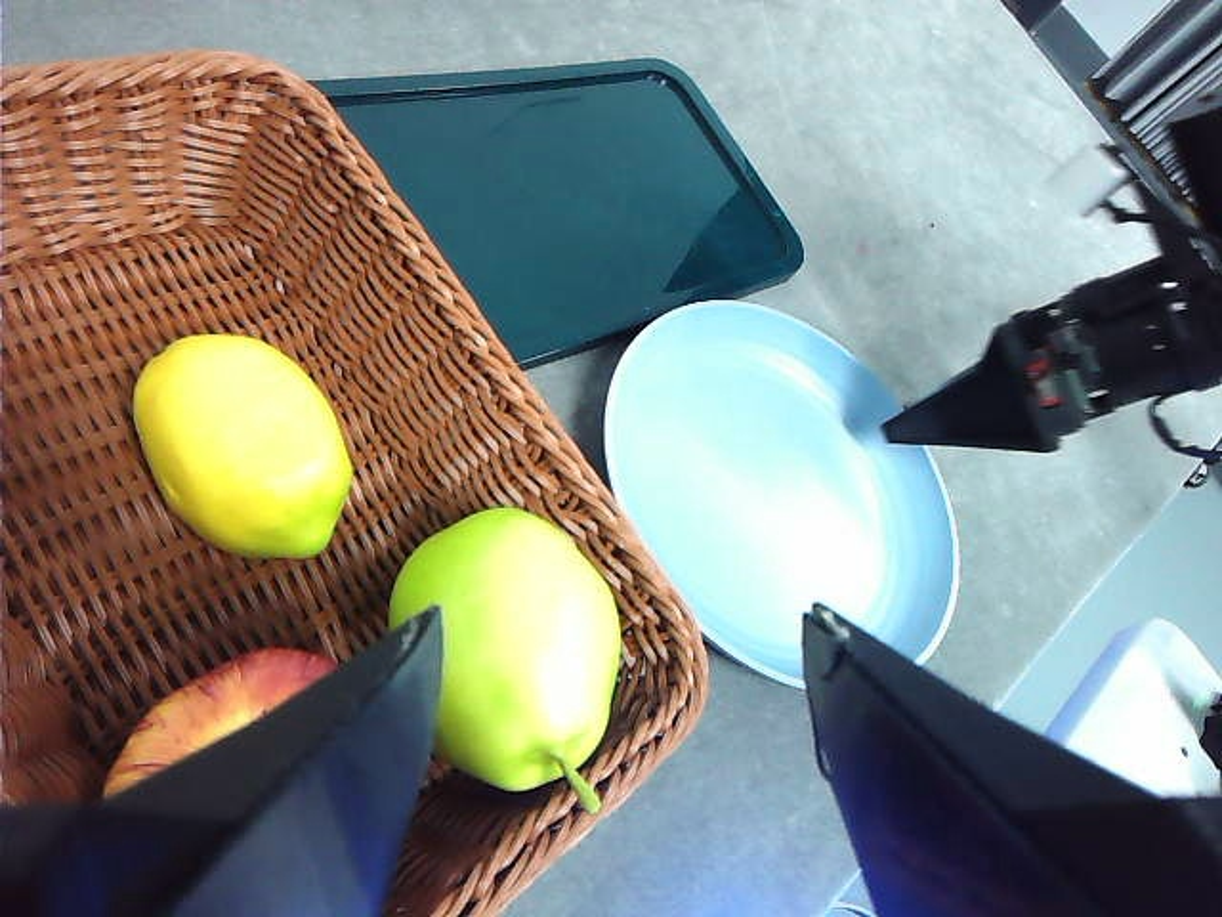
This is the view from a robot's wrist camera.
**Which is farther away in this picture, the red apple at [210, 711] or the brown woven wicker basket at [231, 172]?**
the brown woven wicker basket

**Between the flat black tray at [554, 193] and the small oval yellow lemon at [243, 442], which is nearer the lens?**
the small oval yellow lemon

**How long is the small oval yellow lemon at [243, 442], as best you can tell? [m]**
0.077 m

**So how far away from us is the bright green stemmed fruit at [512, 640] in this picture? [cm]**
24.7 cm

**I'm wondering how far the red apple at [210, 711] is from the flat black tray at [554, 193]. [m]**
0.313 m

